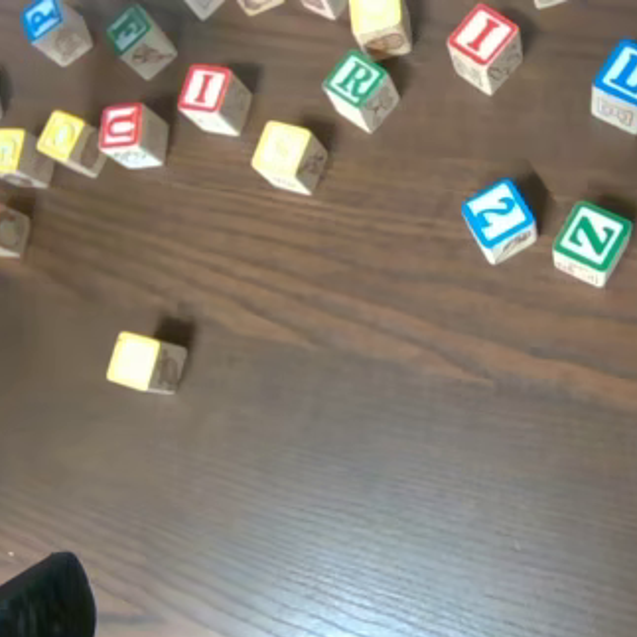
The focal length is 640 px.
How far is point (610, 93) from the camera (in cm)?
33.0
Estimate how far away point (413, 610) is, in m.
0.347
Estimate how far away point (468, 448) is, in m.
0.352
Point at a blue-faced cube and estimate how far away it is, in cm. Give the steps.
Pixel: (497, 210)
Endpoints: (483, 192), (518, 252)
Size in pixels = √((518 - 483)² + (252 - 192)²) = 69 px
Actual size ≈ 3.7 cm
Distance from the camera = focal length × actual size / size in pixels = 640 × 3.7 / 69 = 34.3 cm
